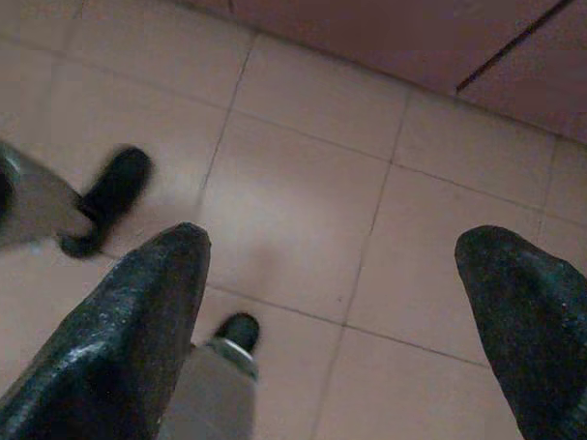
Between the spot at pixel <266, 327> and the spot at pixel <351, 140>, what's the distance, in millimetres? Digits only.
368

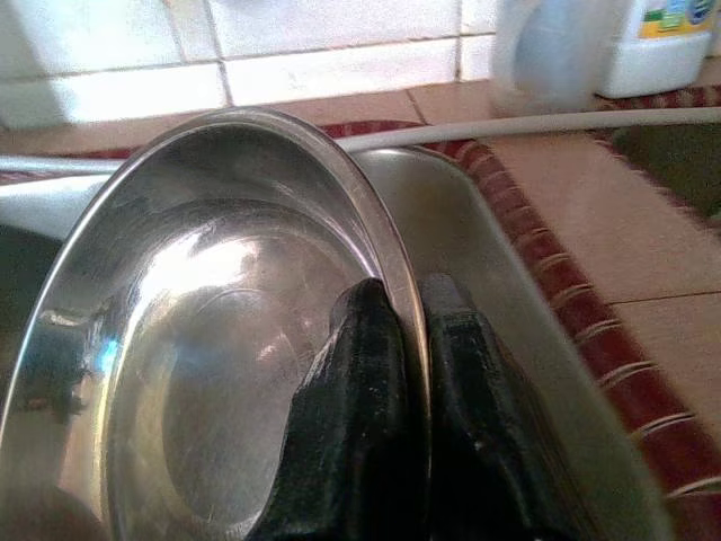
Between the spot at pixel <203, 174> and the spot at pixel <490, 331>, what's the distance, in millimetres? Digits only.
112

